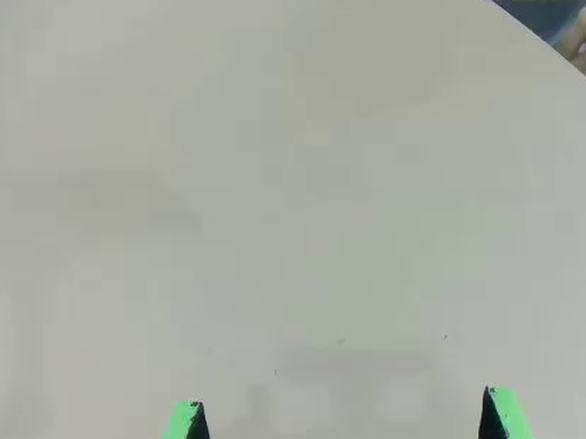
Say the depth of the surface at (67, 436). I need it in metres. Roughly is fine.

Its depth is about 0.23 meters.

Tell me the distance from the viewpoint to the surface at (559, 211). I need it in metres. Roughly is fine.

I'd say 0.28 meters.

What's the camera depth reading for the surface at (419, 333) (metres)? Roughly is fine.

The camera is 0.26 meters from the surface at (419, 333).

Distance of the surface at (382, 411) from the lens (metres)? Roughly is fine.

The camera is 0.25 meters from the surface at (382, 411).

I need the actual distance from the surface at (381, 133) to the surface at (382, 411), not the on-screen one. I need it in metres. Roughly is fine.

About 0.15 meters apart.

